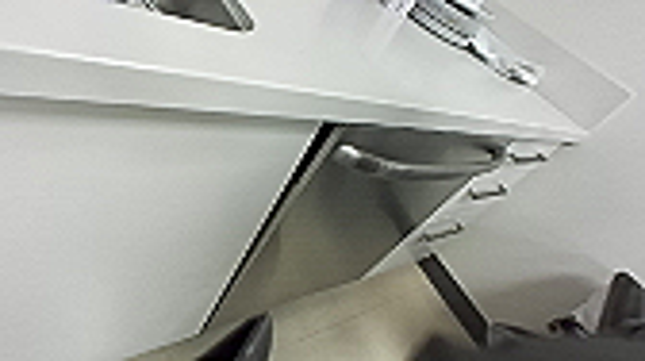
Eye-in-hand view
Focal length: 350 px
Could you estimate how far point (401, 305) is from the camera? Answer: The distance from the camera to point (401, 305) is 1.47 m.
Could you figure out which of point (443, 328) and point (639, 74) is farther away? Answer: Depth comparison of point (443, 328) and point (639, 74): the farther is point (443, 328).
At what distance from the camera does point (370, 332) appear? Answer: The distance between the camera and point (370, 332) comes out to 1.30 m.
Where along the depth axis is point (309, 320), counting from the camera? Answer: From where the picture was taken, point (309, 320) is about 1.22 m away.
So how far away from us is point (324, 332) in this picture? Answer: The depth of point (324, 332) is 1.22 m.
Tell me how far into the scene point (462, 32) sits, measured from the camera. Answer: In this image, the depth of point (462, 32) is roughly 1.06 m.
What's the spatial distance between point (370, 332) and point (401, 305)? Answer: A straight line from point (370, 332) to point (401, 305) would be 0.23 m long.
